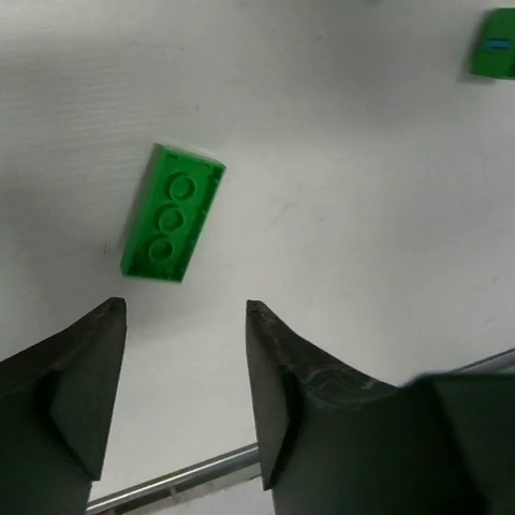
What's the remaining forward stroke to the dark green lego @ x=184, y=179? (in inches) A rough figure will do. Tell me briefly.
The approach depth from the fingertips to the dark green lego @ x=184, y=179 is about 3 in.

